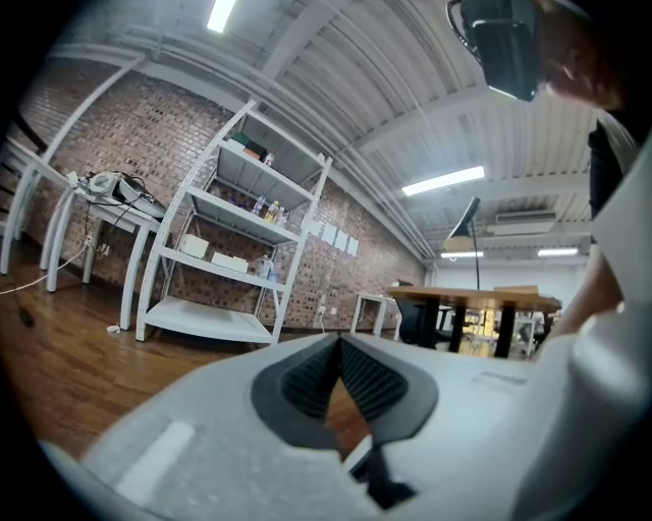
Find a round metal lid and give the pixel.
There isn't a round metal lid in this view.
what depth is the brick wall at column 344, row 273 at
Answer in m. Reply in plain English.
The camera sees the brick wall at column 344, row 273 at a depth of 2.29 metres.
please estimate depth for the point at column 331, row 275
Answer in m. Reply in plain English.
The point at column 331, row 275 is at a depth of 2.13 metres.
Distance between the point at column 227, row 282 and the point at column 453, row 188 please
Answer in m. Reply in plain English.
A straight line from the point at column 227, row 282 to the point at column 453, row 188 would be 3.00 metres long.
